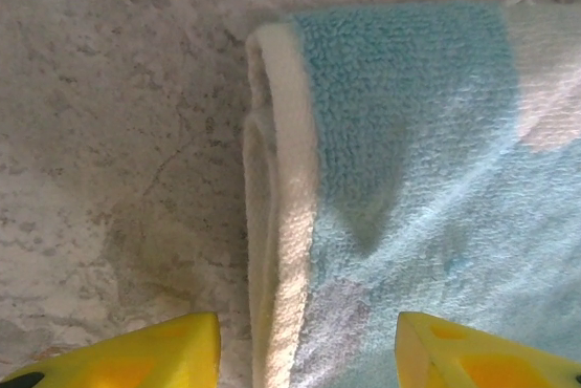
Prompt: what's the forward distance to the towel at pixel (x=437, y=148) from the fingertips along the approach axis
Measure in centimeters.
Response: 1.2

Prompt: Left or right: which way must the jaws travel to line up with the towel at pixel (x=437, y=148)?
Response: right

